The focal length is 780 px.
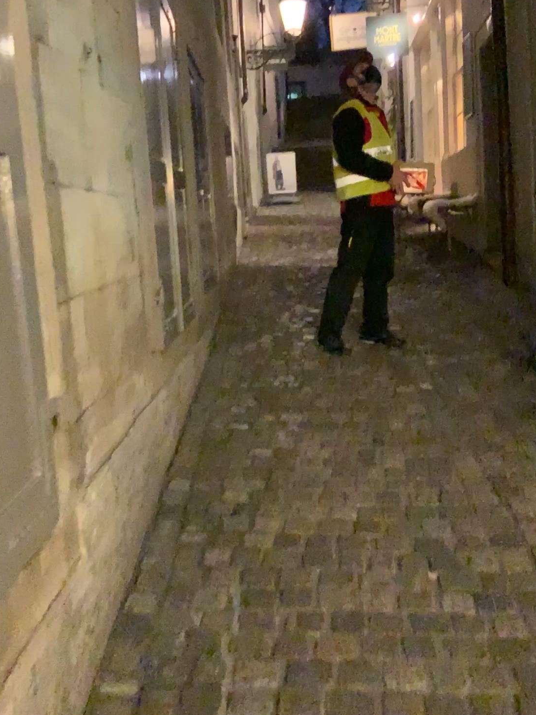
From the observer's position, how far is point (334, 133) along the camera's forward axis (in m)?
4.58

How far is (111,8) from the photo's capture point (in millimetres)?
2482

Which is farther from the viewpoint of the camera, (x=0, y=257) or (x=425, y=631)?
(x=425, y=631)

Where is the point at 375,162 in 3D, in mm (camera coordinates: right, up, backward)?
(636, 1160, -4596)

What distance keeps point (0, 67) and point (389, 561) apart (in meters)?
1.72

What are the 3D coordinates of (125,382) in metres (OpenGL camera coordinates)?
(-0.47, -0.08, -2.56)

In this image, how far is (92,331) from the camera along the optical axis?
2.15 m

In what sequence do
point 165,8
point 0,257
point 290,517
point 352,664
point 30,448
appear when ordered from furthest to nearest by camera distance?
point 165,8 > point 290,517 > point 352,664 > point 30,448 > point 0,257

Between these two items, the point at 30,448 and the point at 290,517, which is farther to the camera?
the point at 290,517

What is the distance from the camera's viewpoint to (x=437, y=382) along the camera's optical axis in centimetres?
404

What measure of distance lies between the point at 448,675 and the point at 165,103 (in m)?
2.73

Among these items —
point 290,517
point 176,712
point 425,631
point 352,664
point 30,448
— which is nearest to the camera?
point 30,448

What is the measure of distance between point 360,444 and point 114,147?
1.58 m

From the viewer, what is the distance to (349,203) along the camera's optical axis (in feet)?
15.3

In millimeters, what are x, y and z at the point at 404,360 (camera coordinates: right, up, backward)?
(776, -15, -4456)

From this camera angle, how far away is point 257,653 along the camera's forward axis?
1.95m

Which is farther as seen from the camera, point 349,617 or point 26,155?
point 349,617

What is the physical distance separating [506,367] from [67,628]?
306cm

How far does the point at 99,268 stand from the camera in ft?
7.45

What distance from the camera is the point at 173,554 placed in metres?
2.43

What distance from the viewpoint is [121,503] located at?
2199mm

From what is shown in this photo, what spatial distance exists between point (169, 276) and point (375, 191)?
5.50 ft

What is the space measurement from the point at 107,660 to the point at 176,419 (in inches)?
61.7
